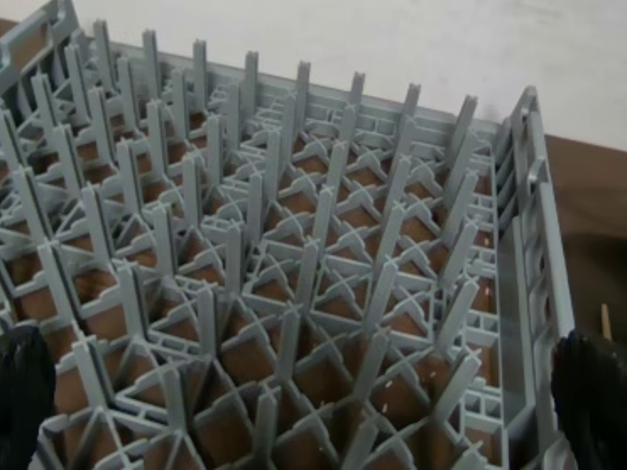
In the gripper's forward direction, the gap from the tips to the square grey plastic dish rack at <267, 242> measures 31 cm.
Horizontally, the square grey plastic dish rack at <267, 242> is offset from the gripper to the left.
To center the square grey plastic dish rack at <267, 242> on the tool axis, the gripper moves 2 cm left and 18 cm down.
